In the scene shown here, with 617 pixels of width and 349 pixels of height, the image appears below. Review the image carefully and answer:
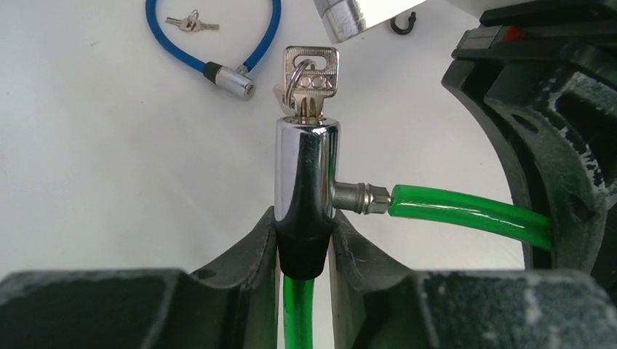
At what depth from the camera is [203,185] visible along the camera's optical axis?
319mm

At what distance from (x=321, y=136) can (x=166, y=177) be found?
0.268 metres

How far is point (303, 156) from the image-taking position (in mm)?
101

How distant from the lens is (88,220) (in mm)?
300

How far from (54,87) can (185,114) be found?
0.159 metres

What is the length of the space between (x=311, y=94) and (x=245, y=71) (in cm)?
28.9

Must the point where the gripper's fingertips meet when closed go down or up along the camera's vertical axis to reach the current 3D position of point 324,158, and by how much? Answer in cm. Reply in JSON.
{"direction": "up", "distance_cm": 2.3}

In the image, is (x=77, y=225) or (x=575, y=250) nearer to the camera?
(x=575, y=250)

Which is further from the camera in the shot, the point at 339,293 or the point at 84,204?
the point at 84,204

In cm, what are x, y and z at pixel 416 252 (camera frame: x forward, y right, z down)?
(30.2, 10.3, 7.5)

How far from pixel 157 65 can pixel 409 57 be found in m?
0.313

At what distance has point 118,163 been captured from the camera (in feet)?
1.064

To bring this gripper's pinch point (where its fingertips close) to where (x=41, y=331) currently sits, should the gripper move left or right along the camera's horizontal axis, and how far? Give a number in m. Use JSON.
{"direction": "left", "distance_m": 0.025}

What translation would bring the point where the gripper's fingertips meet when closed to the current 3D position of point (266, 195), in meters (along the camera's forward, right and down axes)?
(0.169, -0.043, 0.002)

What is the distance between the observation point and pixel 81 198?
1.011 ft

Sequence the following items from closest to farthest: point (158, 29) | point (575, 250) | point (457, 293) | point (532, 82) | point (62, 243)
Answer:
1. point (457, 293)
2. point (532, 82)
3. point (575, 250)
4. point (62, 243)
5. point (158, 29)

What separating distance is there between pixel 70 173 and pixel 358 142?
30.2cm

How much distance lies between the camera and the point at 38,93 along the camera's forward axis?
0.353 meters

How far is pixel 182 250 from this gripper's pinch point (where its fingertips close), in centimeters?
19.3

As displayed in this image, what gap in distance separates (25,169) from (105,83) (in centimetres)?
12.2

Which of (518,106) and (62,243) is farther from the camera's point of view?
(62,243)

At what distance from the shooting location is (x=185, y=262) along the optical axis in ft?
0.947

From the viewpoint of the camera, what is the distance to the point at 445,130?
35.7cm

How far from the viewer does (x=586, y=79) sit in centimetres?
6.7

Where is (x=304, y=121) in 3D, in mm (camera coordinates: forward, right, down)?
(102, -2, -18)

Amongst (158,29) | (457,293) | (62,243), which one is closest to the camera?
(457,293)

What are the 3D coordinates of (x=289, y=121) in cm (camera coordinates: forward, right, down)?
(10.3, -0.7, -1.8)
